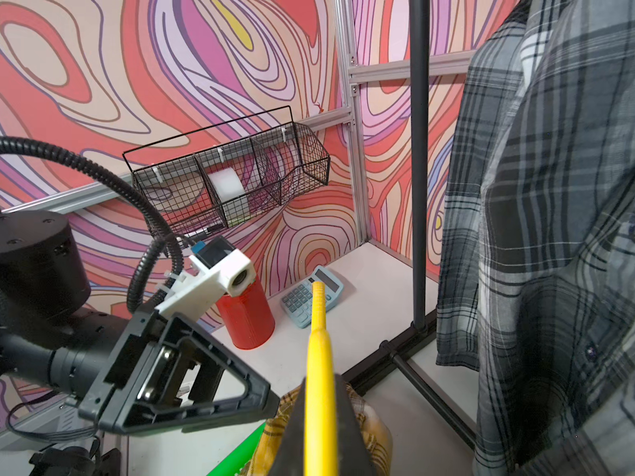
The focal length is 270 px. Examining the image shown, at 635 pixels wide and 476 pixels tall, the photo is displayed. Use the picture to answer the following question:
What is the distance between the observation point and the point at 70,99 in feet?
1.521

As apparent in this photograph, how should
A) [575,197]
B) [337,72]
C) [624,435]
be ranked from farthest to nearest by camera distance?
[337,72], [575,197], [624,435]

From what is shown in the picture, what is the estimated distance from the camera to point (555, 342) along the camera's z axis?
246 millimetres

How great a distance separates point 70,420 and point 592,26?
0.893m

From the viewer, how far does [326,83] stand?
0.680 metres

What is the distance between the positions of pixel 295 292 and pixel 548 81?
629mm

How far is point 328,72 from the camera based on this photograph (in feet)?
2.213

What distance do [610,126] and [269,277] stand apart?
73.9cm

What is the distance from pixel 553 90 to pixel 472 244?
247mm

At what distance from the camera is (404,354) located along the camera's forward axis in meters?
0.514

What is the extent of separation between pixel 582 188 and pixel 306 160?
592 millimetres

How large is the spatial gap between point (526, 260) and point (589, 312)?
0.255ft

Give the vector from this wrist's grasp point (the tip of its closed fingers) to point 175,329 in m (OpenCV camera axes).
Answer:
(-0.108, 0.009, 0.097)

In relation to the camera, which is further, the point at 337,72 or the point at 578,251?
the point at 337,72

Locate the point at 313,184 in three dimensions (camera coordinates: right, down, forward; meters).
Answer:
(-0.011, -0.133, 0.707)

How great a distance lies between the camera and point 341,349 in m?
0.565

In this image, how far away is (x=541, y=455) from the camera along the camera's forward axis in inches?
2.47

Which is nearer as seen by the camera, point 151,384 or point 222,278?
point 151,384

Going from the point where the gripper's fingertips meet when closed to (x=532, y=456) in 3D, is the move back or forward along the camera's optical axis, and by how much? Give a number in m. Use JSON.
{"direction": "back", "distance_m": 0.028}

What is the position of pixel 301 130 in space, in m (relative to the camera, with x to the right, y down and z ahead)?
(-0.039, -0.243, 0.650)

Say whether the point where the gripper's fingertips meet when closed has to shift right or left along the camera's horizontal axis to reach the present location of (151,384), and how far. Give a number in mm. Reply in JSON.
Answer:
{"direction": "left", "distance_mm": 113}

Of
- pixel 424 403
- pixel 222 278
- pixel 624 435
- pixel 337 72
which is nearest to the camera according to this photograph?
pixel 624 435

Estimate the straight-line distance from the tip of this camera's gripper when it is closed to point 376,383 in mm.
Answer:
459

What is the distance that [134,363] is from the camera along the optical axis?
0.624 feet

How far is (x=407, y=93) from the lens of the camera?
23.49 inches

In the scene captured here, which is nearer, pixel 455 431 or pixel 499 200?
pixel 499 200

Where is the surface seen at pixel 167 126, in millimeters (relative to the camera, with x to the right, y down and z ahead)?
(-301, -209, 546)
